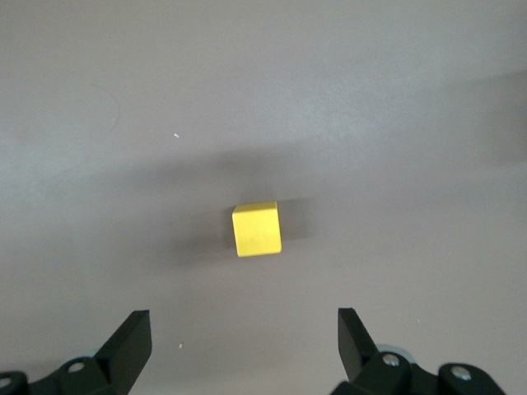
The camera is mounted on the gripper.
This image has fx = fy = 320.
Operator: to reach the yellow block the gripper should move how much each direction in its frame
Robot: 0.00 meters to the right, 0.01 meters up, 0.18 meters forward
